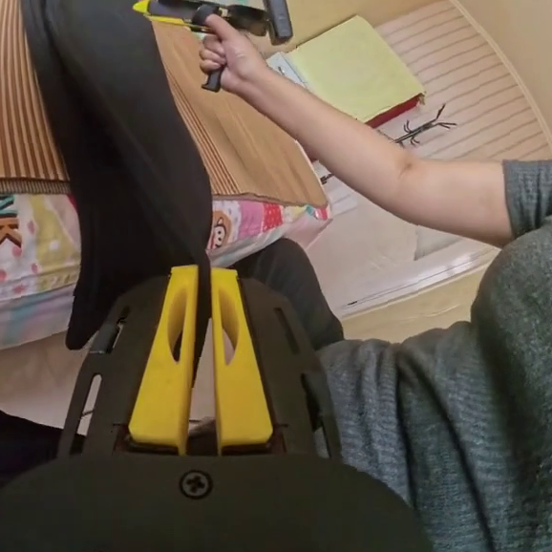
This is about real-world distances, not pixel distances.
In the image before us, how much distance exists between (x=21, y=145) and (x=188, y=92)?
56.4cm

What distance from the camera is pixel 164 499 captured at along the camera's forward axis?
40 mm

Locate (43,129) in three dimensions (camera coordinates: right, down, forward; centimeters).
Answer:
(-24.7, -17.0, 19.5)

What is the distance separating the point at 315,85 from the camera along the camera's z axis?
2577 millimetres

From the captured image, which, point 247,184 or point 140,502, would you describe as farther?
point 247,184

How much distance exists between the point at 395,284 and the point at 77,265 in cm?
363.3

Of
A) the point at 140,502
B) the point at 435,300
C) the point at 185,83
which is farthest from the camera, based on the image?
the point at 435,300

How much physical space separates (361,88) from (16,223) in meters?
3.305

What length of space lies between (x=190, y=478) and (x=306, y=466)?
26 mm

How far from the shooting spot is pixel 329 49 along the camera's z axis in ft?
7.913

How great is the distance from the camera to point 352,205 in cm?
341.2

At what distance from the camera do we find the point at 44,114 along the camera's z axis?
198mm

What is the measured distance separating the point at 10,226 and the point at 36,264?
0.045m

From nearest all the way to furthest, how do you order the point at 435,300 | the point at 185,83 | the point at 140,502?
the point at 140,502 < the point at 185,83 < the point at 435,300

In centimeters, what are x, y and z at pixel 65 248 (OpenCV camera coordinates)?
(-20.5, -2.8, 20.9)

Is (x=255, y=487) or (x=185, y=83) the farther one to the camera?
(x=185, y=83)

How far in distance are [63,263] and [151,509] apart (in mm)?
262

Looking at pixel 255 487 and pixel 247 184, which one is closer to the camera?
pixel 255 487

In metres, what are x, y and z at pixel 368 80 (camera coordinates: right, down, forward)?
(1.129, -2.078, 2.469)

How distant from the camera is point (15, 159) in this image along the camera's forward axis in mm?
158

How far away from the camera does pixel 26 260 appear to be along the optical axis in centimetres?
17.0

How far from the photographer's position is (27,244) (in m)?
0.169

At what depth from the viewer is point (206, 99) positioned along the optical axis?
68.2 cm
